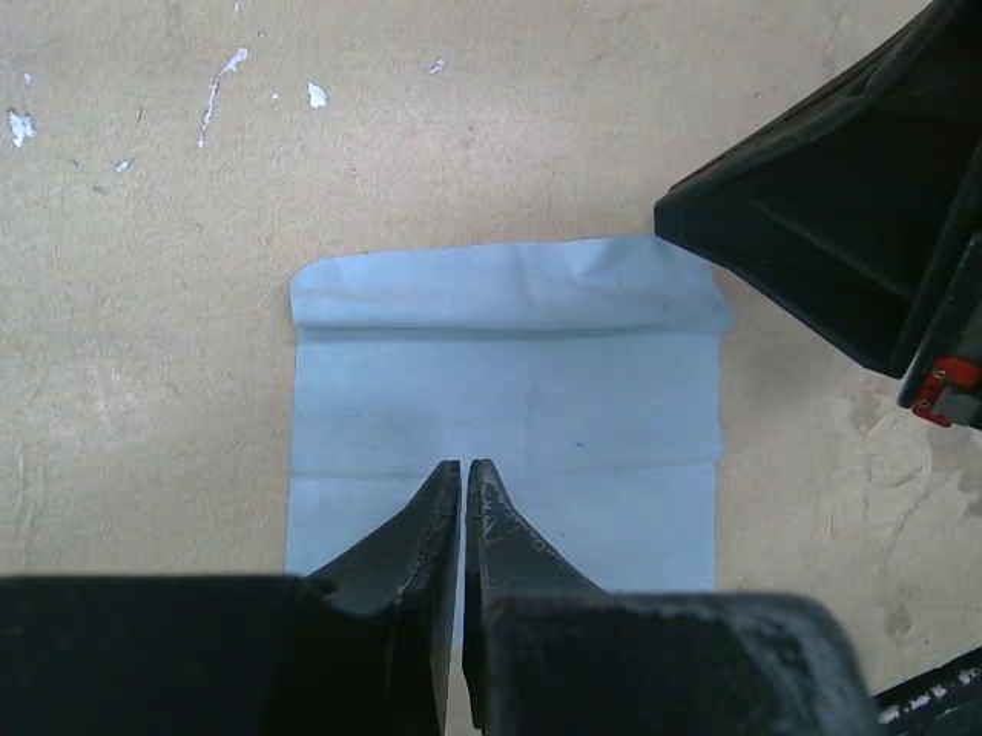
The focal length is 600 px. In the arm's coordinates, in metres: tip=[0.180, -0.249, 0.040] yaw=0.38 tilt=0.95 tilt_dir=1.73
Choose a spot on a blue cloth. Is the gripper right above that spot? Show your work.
Blue cloth: at (522, 384)
Where the gripper would land: (442, 466)
Error right in the image ≈ 0.025 m
Error up in the image ≈ 0.025 m
Image right, in the arm's axes = (cos(yaw), sin(yaw)) = (cos(0.38), sin(0.38)) = (0.929, 0.371)
Image up, in the arm's axes = (-sin(yaw), cos(yaw)) = (-0.371, 0.929)
Move = error right × image right + error up × image up = 0.025 × (0.929, 0.371) + 0.025 × (-0.371, 0.929) = (0.014, 0.033) m
New position = tip + move = (0.180, -0.249) + (0.014, 0.033) = (0.194, -0.216) m
Length of the move = √(0.014² + 0.033²) = 0.036 m
Lined up (within 0.02 m)? 0.036 ≥ 0.02, so no
